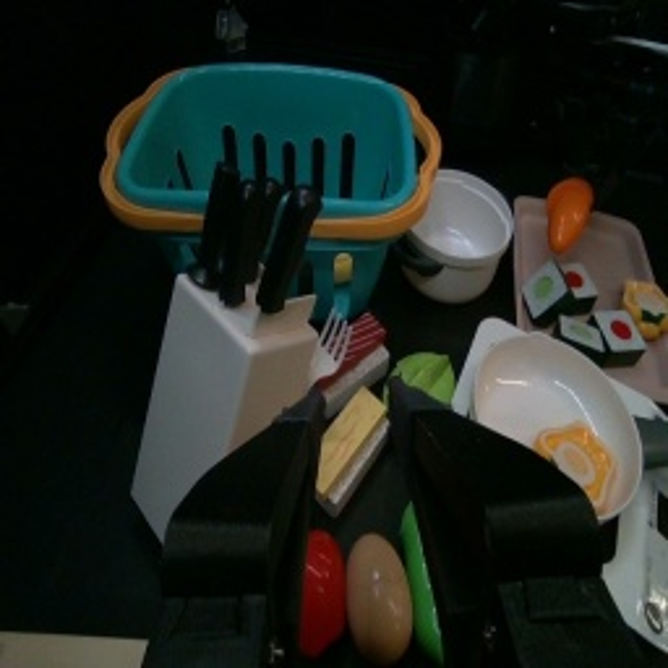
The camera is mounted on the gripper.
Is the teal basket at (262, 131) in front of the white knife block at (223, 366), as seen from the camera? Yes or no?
no

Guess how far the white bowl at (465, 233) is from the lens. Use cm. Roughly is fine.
about 52 centimetres

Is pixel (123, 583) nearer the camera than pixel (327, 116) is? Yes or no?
yes

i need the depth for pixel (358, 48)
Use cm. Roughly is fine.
about 69 centimetres

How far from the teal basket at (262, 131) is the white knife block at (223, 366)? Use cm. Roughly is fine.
about 29 centimetres

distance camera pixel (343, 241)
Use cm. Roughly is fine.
about 34 centimetres

